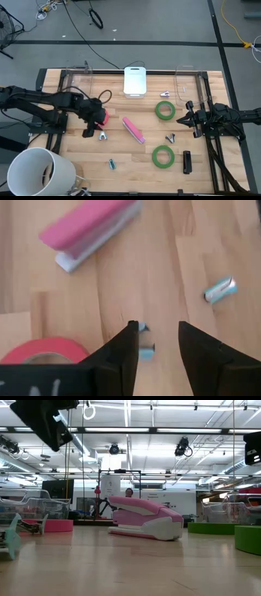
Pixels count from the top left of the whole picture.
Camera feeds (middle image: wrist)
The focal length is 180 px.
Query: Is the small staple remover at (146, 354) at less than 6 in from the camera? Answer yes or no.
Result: no
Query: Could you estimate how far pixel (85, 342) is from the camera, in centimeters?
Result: 25.5 cm
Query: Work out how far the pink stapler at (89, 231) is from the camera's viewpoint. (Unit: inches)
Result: 8.6 in
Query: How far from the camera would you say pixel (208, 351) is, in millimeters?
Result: 65 mm
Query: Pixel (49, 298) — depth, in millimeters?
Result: 259 mm
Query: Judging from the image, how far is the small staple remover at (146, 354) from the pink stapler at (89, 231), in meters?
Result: 0.174 m
